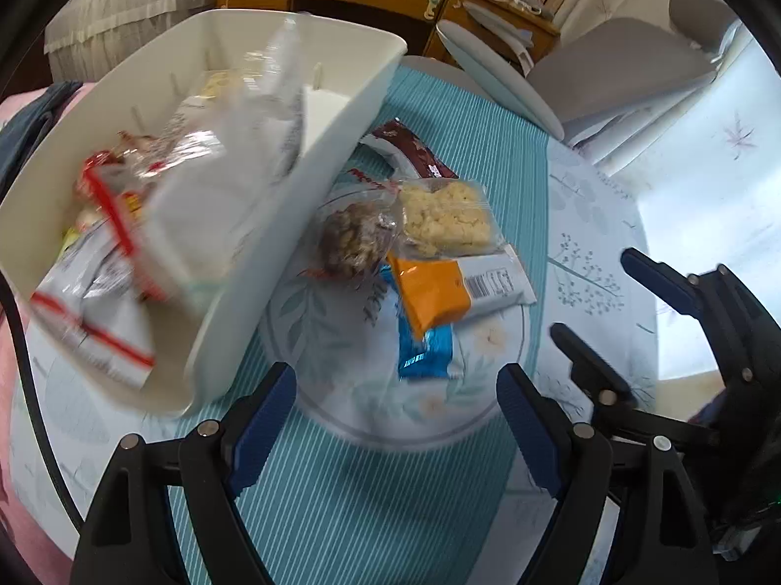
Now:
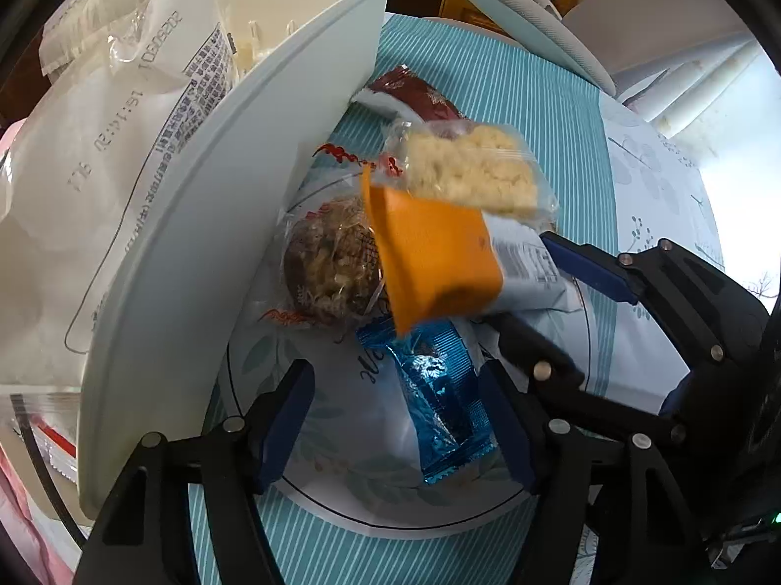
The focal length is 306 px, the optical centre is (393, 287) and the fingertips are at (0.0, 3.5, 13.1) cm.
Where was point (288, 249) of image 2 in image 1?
[325, 228]
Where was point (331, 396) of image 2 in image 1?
[343, 332]
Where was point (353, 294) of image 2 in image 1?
[370, 256]
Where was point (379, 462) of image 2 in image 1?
[376, 383]
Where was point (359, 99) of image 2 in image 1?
[365, 142]
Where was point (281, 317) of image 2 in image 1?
[313, 275]
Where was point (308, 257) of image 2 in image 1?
[341, 234]
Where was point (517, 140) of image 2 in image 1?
[478, 192]
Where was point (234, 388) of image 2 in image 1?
[272, 328]
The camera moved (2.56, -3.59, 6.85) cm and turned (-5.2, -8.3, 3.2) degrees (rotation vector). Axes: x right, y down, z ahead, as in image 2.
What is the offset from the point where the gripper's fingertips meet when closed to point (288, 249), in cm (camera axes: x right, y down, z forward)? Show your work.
In image 1: (325, 228)
Lens distortion: small
Without the rotation = (325, 228) rotated by (5.2, 8.3, -3.2) degrees = (366, 203)
Shift in x = 366 - 288 = 78 px
Pixels from centre = 366 - 393 = -27 px
Depth = (focal length × move right - pixels from centre × move ahead) / shift = (306 × 2.56 - (-27) × 6.85) / 78 = (783.36 - (-184.95)) / 78 = 968.31 / 78 = 12.4 cm
Right of the camera ≈ -4.5 cm
Down from the camera ≈ -1.6 cm
Offset = (right, down, depth) - fingertips = (-4.5, -1.6, 12.4) - (0.0, 3.5, 13.1) = (-4.5, -5.1, -0.7) cm
Between the fingers? no
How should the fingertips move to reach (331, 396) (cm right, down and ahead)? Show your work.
In image 1: (343, 332)
Lens distortion: small
Without the rotation = (343, 332) rotated by (5.2, 8.3, -3.2) degrees = (390, 305)
Shift in y = 305 - 396 = -91 px
Pixels from centre = 305 - 287 = 18 px
Depth = (focal length × move down - pixels from centre × move ahead) / shift = (306 × (-3.59) - 18 × 6.85) / (-91) = (-1098.54 - 123.3) / (-91) = -1221.84 / (-91) = 13.4 cm
Right of the camera ≈ -2.9 cm
Down from the camera ≈ 5.0 cm
Offset = (right, down, depth) - fingertips = (-2.9, 5.0, 13.4) - (0.0, 3.5, 13.1) = (-2.9, 1.5, 0.3) cm
Between the fingers? maybe
